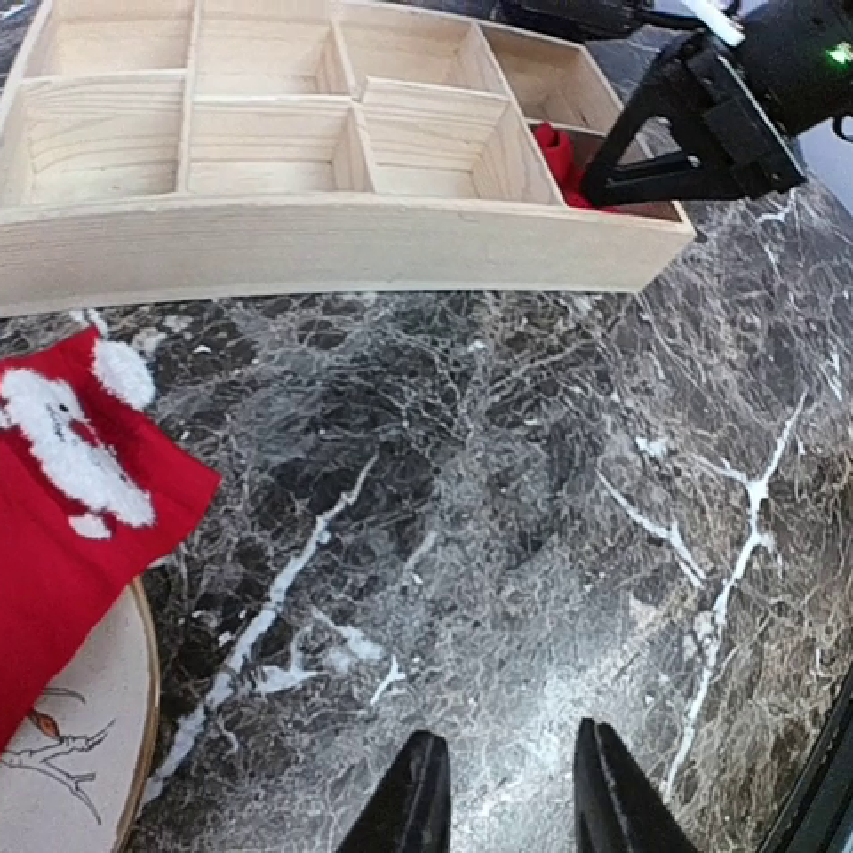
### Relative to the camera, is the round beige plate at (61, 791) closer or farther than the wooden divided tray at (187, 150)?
closer

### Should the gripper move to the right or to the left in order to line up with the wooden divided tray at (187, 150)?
left

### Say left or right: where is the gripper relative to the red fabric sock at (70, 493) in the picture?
right

